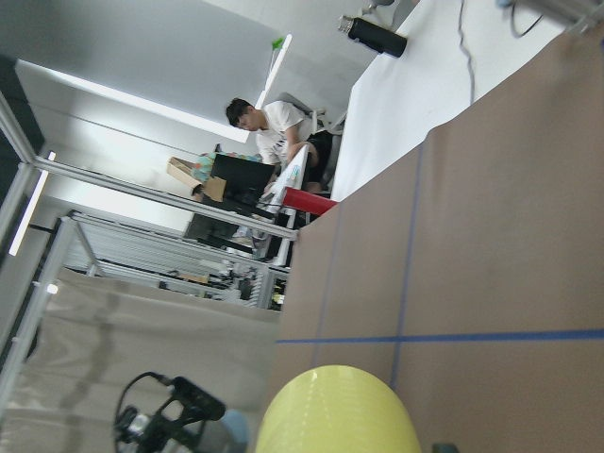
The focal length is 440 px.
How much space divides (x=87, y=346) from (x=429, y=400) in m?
1.633

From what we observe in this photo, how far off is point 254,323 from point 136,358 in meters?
0.533

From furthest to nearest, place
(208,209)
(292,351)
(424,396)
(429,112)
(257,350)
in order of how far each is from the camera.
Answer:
(257,350)
(208,209)
(292,351)
(429,112)
(424,396)

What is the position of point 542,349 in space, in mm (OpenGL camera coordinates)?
(271, -141, -494)

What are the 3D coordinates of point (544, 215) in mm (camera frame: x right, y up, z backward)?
(300, 12, -544)

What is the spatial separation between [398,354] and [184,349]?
1409 millimetres

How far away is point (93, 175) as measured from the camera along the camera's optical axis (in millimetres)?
1425

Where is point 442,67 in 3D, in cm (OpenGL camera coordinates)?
(36.3, 41.2, -114.0)

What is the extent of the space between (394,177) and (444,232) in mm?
268

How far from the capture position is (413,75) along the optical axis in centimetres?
129.6

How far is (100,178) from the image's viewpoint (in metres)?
1.429

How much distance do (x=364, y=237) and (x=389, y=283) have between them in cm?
19.8

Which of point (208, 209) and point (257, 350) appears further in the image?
point (257, 350)

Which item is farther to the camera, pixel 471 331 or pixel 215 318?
pixel 215 318

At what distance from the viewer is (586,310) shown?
455mm

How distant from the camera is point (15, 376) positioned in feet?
5.652

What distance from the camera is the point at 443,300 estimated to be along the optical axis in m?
0.693

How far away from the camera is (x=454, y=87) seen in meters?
1.055

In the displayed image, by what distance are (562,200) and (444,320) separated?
25.2cm

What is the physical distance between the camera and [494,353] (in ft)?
1.838

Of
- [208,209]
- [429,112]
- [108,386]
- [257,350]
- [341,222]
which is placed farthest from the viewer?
[257,350]

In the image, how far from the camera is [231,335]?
2023 mm

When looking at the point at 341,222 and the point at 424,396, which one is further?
the point at 341,222
